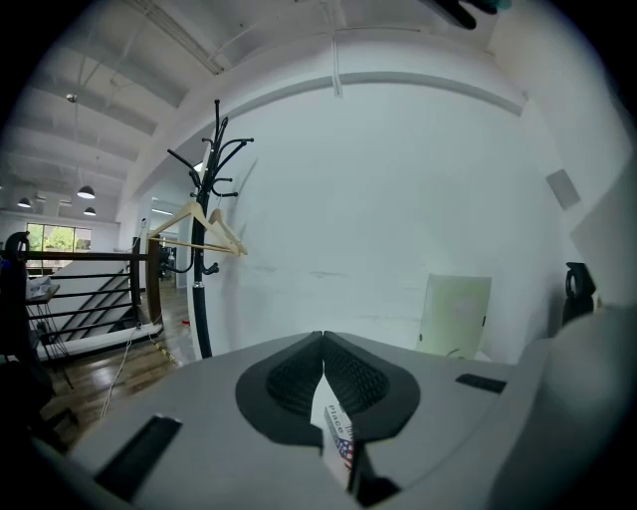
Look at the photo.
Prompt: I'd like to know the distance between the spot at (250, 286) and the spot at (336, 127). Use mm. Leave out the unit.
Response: 866

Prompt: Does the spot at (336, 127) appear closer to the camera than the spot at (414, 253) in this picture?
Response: nope

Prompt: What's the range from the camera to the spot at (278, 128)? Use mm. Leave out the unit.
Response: 678

